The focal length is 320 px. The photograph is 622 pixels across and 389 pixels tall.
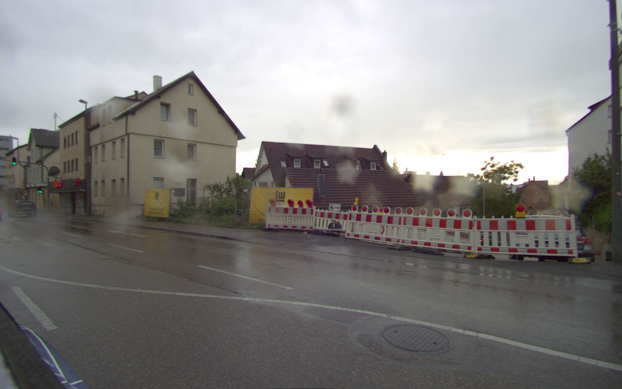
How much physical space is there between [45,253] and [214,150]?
65.8 feet

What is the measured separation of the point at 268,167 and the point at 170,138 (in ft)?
54.9

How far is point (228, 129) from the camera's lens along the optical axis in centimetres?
3000

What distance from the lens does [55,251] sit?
9.99 meters

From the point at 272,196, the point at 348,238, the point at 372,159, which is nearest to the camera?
the point at 348,238

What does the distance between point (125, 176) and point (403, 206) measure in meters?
21.6

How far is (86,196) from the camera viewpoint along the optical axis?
103 feet

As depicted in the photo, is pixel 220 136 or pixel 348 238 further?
pixel 220 136

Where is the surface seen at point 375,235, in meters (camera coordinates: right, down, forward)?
(2.67, 1.56, 12.36)

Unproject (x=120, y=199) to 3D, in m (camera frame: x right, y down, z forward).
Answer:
(-14.24, 0.44, 24.74)

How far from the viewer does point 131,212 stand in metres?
23.6

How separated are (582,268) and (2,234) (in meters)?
22.9

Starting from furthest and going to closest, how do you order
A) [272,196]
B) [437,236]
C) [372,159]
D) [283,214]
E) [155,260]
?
1. [372,159]
2. [155,260]
3. [272,196]
4. [283,214]
5. [437,236]

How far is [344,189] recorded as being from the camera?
26025 mm

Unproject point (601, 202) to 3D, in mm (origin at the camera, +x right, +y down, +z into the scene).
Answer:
(25761, 772, 28166)

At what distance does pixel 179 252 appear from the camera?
2612 centimetres

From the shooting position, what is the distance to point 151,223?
818 inches

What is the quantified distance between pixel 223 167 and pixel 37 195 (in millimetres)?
33632

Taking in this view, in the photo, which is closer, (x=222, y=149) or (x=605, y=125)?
(x=222, y=149)

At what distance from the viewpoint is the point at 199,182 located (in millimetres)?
27742

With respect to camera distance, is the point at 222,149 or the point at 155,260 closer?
the point at 155,260

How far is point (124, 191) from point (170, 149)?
4.57 meters

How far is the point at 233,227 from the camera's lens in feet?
51.9
